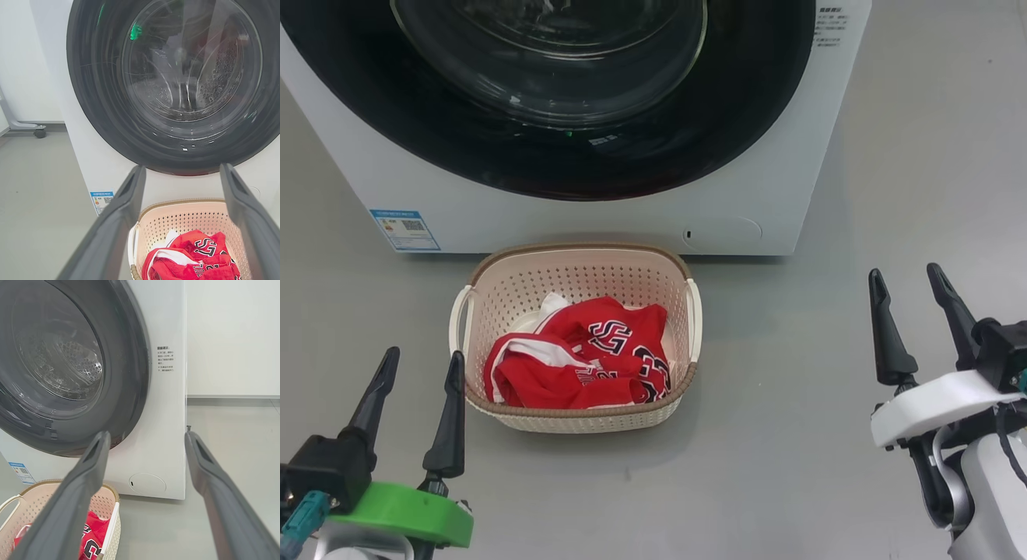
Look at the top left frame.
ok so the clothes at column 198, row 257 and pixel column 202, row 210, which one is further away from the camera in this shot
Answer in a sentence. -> Between the clothes at column 198, row 257 and pixel column 202, row 210, the object deeper in the scene is pixel column 202, row 210.
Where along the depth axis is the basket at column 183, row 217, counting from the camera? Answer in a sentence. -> The camera sees the basket at column 183, row 217 at a depth of 51.8 cm.
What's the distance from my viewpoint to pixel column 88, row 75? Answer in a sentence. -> Pixel column 88, row 75 appears at a camera distance of 39.6 cm.
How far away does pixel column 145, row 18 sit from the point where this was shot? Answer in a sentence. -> From where the picture was taken, pixel column 145, row 18 is about 35.7 cm away.
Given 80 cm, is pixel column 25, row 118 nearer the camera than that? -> No
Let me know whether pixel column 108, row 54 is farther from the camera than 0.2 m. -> Yes
